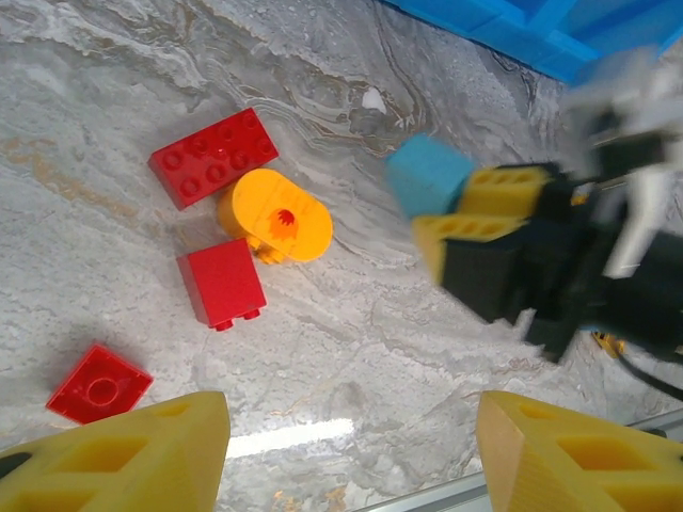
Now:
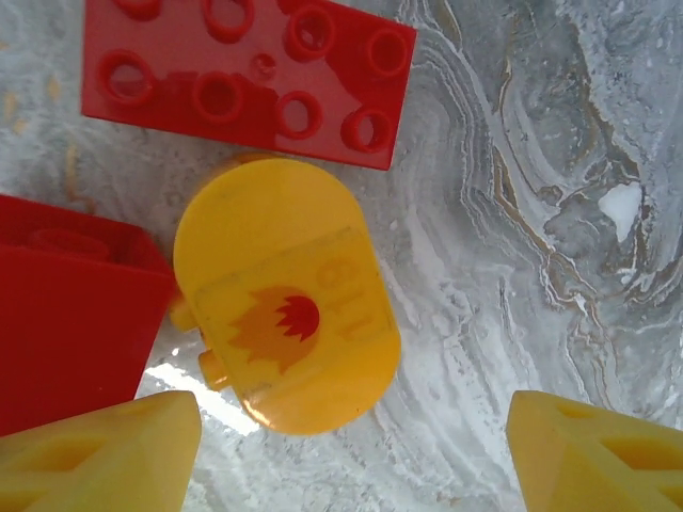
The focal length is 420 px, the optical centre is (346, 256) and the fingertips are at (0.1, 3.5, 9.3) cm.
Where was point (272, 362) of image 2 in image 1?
[289, 237]
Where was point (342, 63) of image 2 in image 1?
[241, 134]
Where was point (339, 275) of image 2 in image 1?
[288, 195]
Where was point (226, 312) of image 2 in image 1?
[264, 229]
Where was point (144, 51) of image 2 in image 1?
[188, 175]
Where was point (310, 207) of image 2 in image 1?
[268, 180]
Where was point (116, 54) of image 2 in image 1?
[182, 182]
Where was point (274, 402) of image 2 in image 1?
[299, 249]
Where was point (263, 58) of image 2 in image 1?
[219, 151]
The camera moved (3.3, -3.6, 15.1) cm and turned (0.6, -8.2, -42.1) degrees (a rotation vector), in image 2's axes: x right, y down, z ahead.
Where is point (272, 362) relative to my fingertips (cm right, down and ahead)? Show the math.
Same point in image 1: (289, 237)
Lens distortion: small
With the camera's turn undone = (289, 237) rotated by (-0.6, 8.2, 42.1) degrees = (370, 229)
Shift in y = 229 − 362 = -133 px
Pixels from centre = 229 − 256 = -27 px
Depth = (focal length × move down − pixels from centre × move ahead) / shift = (420 × (-3.6) − (-27) × 15.1) / (-133) = (-1512 − (-407.7)) / (-133) = -1104.3 / (-133) = 8.3 cm
Right of the camera = (x − centre x) × depth / focal length = (272 − 346) × 8.3 / 420 = -1.5 cm
Down from the camera = (y − centre y) × depth / focal length = (362 − 256) × 8.3 / 420 = 2.1 cm
From the fingertips = (right, down, depth) − fingertips = (-1.5, 2.1, 8.3) − (0.1, 3.5, 9.3) = (-1.6, -1.4, -1.0) cm
If I closed now, would that point be between the fingertips? maybe
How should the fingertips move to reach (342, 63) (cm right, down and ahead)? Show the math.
Same point in image 1: (241, 134)
Lens distortion: small
With the camera's turn undone = (241, 134) rotated by (-0.6, 8.2, 42.1) degrees = (403, 122)
Shift in x = 403 − 342 = 61 px
Pixels from centre = 403 − 346 = 57 px
Depth = (focal length × move right − pixels from centre × move ahead) / shift = (420 × 3.3 − 57 × 15.1) / 61 = (1386 − 860.7) / 61 = 525.3 / 61 = 8.6 cm
Right of the camera = (x − centre x) × depth / focal length = (342 − 346) × 8.6 / 420 = -0.1 cm
Down from the camera = (y − centre y) × depth / focal length = (63 − 256) × 8.6 / 420 = -4.0 cm
From the fingertips = (right, down, depth) − fingertips = (-0.1, -4.0, 8.6) − (0.1, 3.5, 9.3) = (-0.2, -7.5, -0.7) cm
If I closed now, would that point be between the fingertips? no
